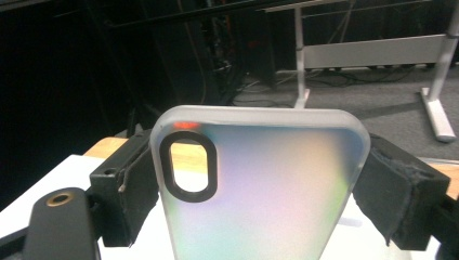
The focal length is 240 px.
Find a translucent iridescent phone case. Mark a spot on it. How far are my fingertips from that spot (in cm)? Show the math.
Where the fingertips would meet: pixel (247, 143), depth ≈ 11.2 cm
Translucent iridescent phone case: pixel (287, 154), depth ≈ 7.0 cm
Forward = object depth - fingertip depth = 7.0 - 11.2 = -4.2 cm
Right of the fingertips ≈ 0.9 cm
Down from the fingertips ≈ 0.1 cm
Straight-line distance = √(forward² + right² + down²) = √((-4.2)² + 0.9² + 0.1²) = 4.3 cm
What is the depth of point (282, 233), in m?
0.088
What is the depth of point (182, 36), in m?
1.330
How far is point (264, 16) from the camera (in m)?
1.479
